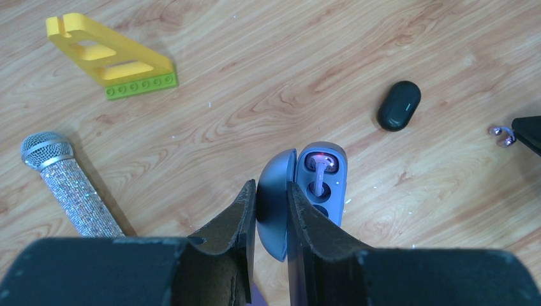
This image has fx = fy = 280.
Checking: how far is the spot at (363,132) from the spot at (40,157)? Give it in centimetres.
about 39.5 cm
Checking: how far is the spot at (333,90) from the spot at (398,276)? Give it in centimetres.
about 34.9 cm
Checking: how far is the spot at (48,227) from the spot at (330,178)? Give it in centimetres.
about 40.7 cm
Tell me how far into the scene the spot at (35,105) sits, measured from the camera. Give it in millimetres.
about 375 mm
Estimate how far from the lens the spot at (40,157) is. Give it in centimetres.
about 32.3 cm
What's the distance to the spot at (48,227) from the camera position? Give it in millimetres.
about 364 mm
